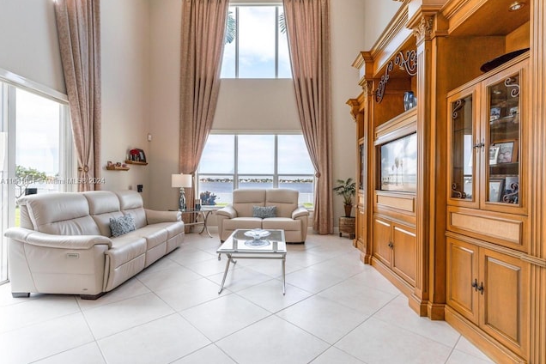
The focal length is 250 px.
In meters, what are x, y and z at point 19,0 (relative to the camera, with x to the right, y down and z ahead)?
(-2.91, -2.08, 2.83)

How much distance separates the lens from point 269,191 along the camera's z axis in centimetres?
539

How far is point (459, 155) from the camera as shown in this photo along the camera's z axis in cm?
206

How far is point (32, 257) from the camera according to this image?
2.45 meters

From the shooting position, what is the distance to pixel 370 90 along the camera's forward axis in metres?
3.54

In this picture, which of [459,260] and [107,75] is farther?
[107,75]

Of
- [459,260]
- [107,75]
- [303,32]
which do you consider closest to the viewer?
[459,260]

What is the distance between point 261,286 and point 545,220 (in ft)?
7.73

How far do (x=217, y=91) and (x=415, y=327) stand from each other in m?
5.33

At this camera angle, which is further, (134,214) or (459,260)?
(134,214)

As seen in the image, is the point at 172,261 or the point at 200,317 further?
the point at 172,261

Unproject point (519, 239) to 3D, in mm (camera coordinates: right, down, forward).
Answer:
(1508, 354, 1512)

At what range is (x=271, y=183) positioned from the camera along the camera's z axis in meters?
5.80

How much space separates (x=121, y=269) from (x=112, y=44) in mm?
4071

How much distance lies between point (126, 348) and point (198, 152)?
4238mm

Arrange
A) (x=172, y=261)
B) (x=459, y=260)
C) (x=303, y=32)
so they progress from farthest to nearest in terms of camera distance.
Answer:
(x=303, y=32) > (x=172, y=261) > (x=459, y=260)

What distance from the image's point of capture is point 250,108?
563cm

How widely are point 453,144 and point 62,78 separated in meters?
4.78

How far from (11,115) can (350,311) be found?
4.26 meters

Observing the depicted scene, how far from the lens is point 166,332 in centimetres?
192

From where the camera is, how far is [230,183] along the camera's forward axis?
5.82m

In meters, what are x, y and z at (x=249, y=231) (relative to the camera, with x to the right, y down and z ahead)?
(-0.32, 0.67, 3.38)

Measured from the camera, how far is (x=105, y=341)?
5.97 ft
